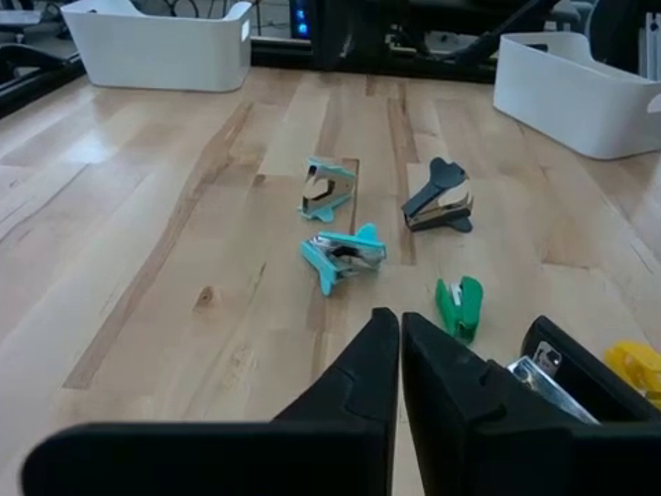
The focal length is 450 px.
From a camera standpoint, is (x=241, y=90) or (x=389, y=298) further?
(x=241, y=90)

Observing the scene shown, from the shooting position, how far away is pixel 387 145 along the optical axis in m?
0.397

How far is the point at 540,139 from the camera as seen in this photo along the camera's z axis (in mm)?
428

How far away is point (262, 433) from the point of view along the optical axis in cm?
3.3

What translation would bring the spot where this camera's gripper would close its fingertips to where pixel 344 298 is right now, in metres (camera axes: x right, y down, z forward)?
(-0.009, 0.006, 0.124)

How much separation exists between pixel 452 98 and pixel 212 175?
1.058 feet

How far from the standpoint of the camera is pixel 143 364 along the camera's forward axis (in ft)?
0.635

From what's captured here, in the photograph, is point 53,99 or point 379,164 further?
point 53,99

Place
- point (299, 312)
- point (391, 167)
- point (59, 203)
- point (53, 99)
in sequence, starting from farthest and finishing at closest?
point (53, 99) > point (391, 167) > point (59, 203) > point (299, 312)

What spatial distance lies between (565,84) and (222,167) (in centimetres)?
31.9

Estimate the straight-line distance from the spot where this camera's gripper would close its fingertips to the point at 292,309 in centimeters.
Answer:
12.1

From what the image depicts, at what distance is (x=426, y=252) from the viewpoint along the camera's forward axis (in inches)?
10.52

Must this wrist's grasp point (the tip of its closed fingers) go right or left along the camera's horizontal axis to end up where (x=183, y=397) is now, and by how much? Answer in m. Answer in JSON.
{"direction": "left", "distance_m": 0.076}

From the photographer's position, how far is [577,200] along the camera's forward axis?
0.331 m

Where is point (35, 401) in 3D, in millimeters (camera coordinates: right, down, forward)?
(-114, 59, 178)

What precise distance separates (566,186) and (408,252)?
175 millimetres

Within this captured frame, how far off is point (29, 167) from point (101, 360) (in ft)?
0.700

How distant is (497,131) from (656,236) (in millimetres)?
191

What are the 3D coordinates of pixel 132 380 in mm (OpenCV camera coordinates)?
(-81, 54, 187)

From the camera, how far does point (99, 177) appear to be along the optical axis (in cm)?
32.8

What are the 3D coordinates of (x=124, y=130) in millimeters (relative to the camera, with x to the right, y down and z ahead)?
(-178, -102, 399)

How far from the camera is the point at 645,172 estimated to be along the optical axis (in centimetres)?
37.9

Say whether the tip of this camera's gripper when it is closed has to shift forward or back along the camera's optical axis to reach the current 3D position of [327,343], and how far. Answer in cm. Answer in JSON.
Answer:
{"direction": "forward", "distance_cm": 9.8}

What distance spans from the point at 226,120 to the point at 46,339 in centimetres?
27.7

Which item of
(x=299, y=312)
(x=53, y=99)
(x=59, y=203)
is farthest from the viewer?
(x=53, y=99)

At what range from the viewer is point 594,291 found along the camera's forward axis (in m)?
0.243

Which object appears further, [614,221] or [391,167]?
[391,167]
